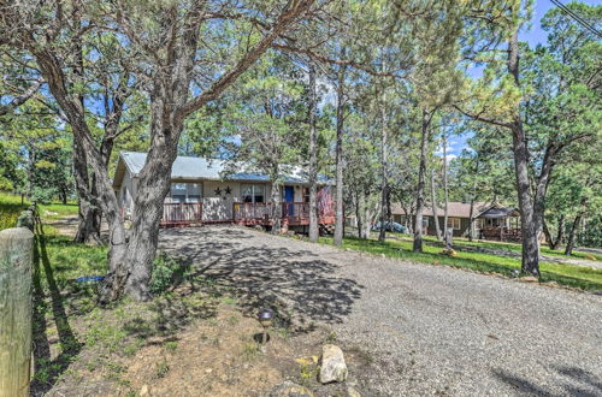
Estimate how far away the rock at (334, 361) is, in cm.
269.5
